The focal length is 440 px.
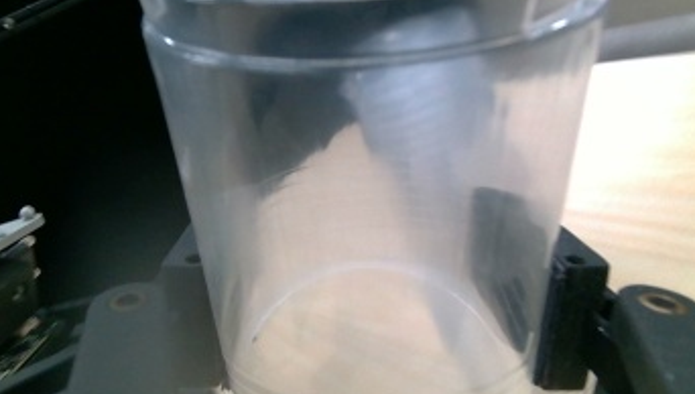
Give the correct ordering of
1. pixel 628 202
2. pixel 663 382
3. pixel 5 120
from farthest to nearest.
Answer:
1. pixel 5 120
2. pixel 628 202
3. pixel 663 382

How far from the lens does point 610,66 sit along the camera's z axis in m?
0.456

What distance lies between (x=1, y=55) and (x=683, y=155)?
1269 mm

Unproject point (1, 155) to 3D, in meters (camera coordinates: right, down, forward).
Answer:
(-0.828, -0.099, 1.004)

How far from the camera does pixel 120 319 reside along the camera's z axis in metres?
0.062

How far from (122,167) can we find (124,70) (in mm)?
266

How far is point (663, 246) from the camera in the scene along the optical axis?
0.871ft

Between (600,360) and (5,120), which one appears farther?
(5,120)

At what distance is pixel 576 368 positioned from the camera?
0.270ft

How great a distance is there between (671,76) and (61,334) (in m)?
0.491

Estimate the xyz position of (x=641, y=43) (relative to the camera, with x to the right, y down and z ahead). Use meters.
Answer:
(0.916, -0.480, 1.416)

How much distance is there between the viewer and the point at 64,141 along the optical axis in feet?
3.563

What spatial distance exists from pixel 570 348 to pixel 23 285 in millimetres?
235

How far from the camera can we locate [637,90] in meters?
0.403

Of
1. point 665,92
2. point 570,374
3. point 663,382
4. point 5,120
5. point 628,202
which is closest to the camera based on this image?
point 663,382

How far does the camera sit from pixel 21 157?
103.1 centimetres

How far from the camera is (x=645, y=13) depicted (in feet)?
4.479

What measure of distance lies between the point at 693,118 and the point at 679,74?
0.077 m

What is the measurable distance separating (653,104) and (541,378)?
0.381 metres

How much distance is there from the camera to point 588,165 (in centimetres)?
35.1

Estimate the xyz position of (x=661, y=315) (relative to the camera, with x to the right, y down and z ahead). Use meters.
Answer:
(0.047, 0.018, 0.068)

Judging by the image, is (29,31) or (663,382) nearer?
(663,382)

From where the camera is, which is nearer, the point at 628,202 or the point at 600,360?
the point at 600,360
